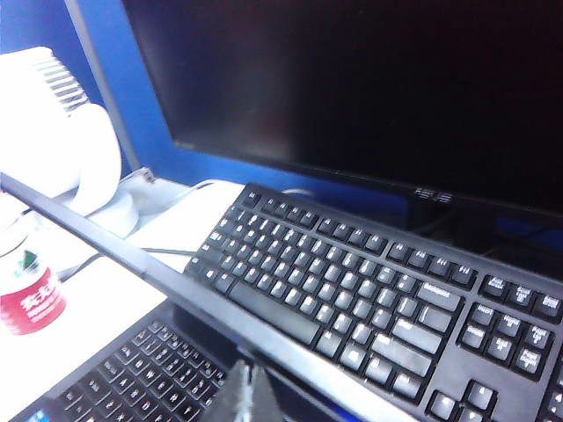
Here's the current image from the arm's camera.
Based on this photo, what's the distance between the separate black keyboard at (369, 294) and the point at (228, 93) (millimetres)? A rough figure will do. Return JSON. Answer: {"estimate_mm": 233}
Say how far the point at (166, 385) is from the point at (538, 72). Give it in millimetres. A rough figure will do. Return JSON. Answer: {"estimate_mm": 356}
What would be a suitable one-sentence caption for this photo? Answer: A cluttered desk holds computer equipment and a container with a red label.
I'd like the distance from the camera to the separate black keyboard at (369, 294). Give it in millimetres. A rough figure will do. Return JSON. Answer: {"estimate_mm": 366}
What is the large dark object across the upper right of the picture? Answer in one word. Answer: Monitor
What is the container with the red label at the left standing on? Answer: It is standing on a white desk surface.
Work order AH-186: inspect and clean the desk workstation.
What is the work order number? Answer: AH-186
